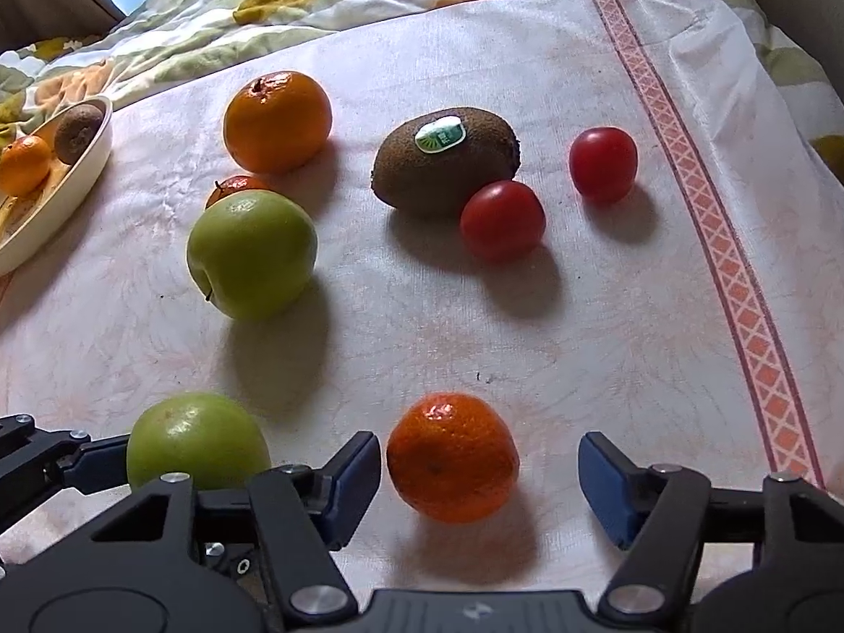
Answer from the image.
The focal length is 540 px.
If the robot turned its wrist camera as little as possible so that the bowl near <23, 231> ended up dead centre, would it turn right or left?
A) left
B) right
A)
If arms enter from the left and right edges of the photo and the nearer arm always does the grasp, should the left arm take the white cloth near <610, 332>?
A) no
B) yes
A)
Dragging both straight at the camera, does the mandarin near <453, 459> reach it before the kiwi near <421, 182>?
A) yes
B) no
A)
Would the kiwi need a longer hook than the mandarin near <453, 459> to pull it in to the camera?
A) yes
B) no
A)
